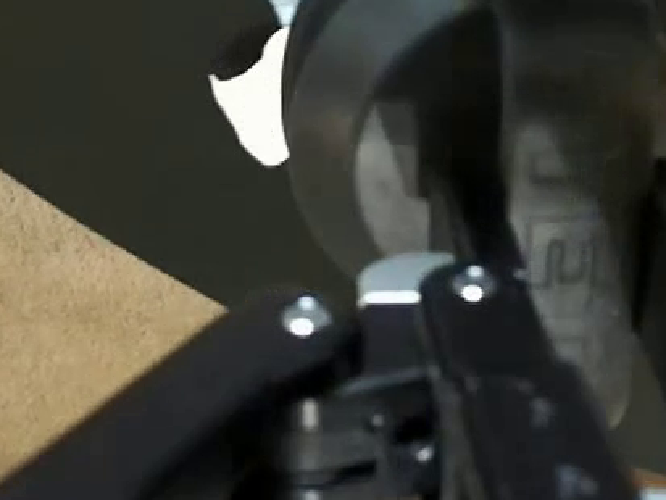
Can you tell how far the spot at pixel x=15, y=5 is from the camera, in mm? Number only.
366

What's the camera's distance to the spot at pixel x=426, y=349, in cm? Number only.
12.1

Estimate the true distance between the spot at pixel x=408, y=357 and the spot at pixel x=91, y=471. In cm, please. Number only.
3.8

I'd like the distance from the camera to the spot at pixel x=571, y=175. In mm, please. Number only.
158

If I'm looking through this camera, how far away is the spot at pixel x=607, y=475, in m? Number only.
0.092

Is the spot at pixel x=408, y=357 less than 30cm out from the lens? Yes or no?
Yes

